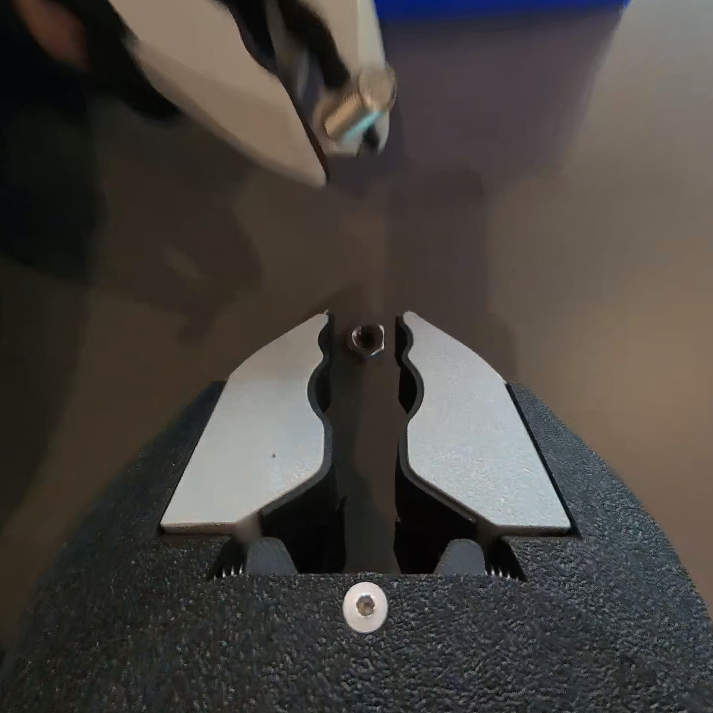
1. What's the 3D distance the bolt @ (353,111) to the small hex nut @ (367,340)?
0.092 m
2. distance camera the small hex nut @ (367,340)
0.167 m
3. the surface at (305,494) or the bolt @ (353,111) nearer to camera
The surface at (305,494)
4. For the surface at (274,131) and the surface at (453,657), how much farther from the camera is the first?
0.056 m
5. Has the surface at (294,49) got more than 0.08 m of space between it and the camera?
Yes
